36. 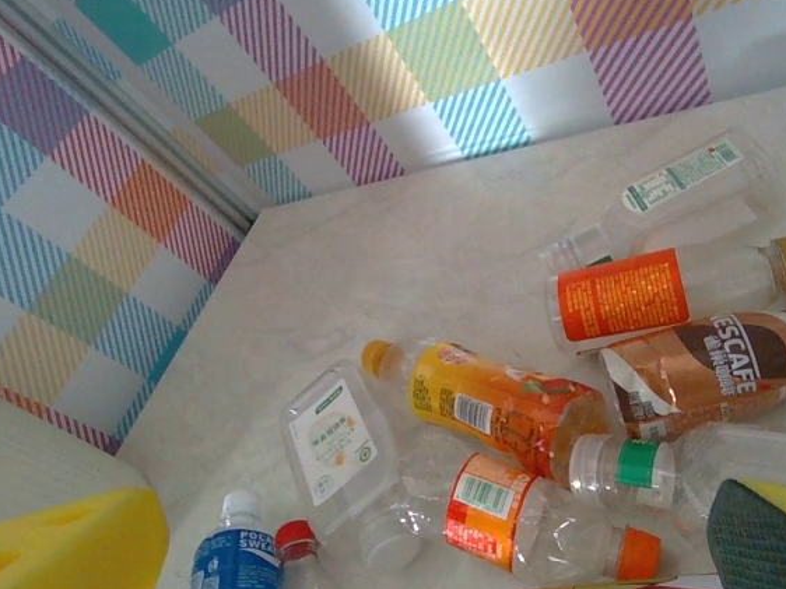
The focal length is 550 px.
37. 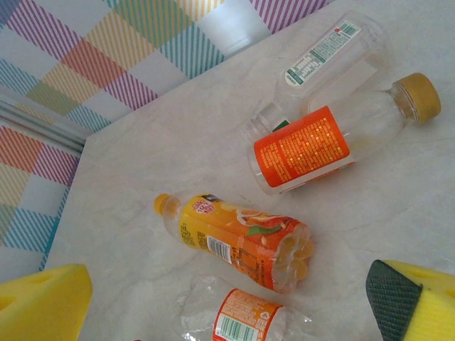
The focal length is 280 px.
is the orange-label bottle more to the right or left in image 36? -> Right.
